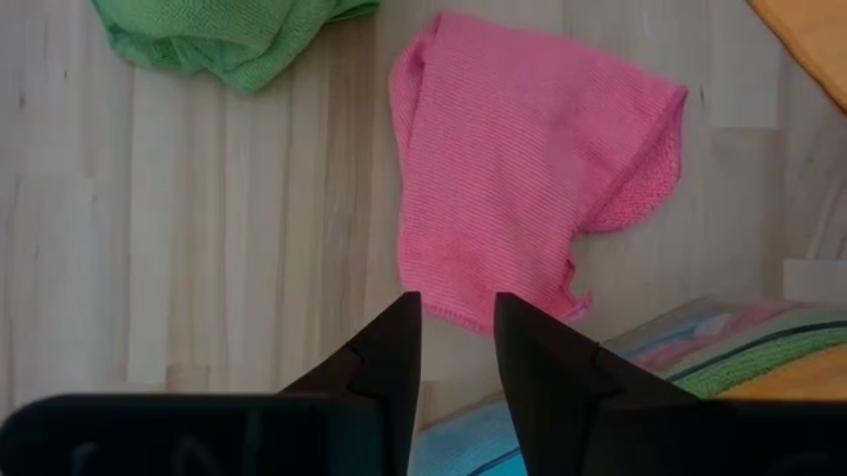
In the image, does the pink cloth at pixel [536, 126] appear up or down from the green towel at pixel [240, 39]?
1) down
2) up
1)
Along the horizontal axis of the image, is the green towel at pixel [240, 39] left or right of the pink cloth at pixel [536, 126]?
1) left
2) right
1)
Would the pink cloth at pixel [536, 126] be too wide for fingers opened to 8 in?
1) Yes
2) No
2)
